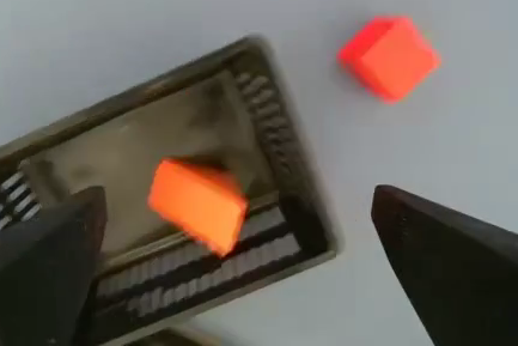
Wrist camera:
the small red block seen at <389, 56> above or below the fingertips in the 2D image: Above
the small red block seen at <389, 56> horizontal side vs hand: Right
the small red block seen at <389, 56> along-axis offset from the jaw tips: 4 in
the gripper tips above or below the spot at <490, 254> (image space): Above
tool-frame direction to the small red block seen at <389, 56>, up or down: Up
